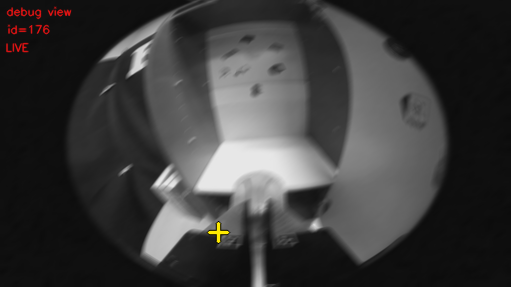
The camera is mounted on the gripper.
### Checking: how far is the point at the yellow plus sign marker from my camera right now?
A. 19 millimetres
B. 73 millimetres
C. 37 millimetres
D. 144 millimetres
B. 73 millimetres

